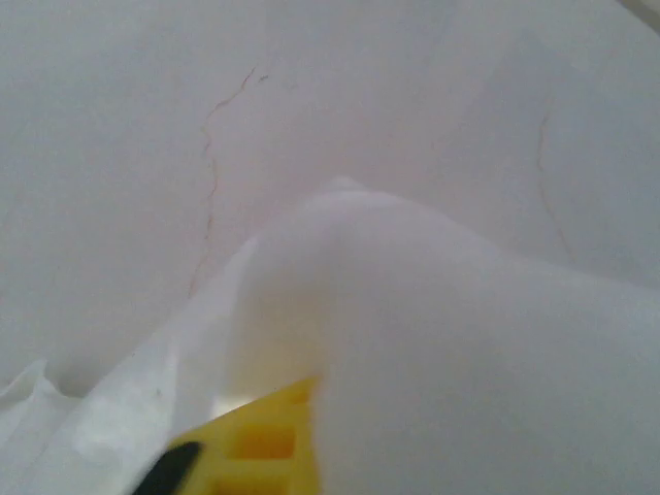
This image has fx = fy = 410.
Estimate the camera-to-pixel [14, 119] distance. In camera coordinates, pixel [14, 119] has a depth of 0.262 metres.
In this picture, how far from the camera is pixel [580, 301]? Pixel [580, 301] lies at roughly 0.281 metres from the camera.
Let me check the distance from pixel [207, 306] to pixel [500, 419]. Going straight from pixel [207, 306] to pixel [500, 419] covers 0.184 metres.
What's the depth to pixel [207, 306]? The distance between the lens and pixel [207, 306] is 0.236 metres.
